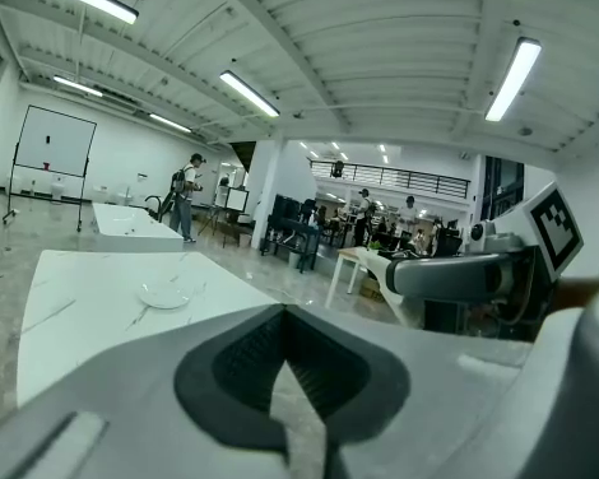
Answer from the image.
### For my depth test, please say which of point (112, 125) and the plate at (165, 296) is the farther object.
Point (112, 125).

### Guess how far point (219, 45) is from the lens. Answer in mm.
1542 millimeters.

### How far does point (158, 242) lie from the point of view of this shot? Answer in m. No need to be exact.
1.52 meters.

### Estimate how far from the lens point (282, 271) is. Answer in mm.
3331 millimeters.

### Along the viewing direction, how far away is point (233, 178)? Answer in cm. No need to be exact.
474 centimeters.

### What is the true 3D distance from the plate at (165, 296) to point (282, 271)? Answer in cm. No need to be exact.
285 centimeters.

